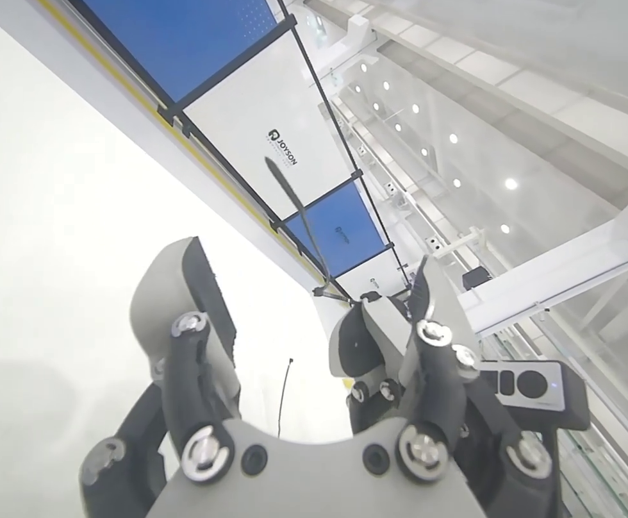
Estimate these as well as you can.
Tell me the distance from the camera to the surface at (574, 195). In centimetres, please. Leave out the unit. 434
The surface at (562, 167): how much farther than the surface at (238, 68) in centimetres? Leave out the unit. 261
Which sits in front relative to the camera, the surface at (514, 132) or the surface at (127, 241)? surface at (127, 241)
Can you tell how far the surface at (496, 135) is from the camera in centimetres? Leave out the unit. 518
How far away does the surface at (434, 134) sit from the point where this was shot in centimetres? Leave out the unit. 665
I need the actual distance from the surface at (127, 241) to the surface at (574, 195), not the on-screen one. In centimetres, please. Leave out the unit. 589
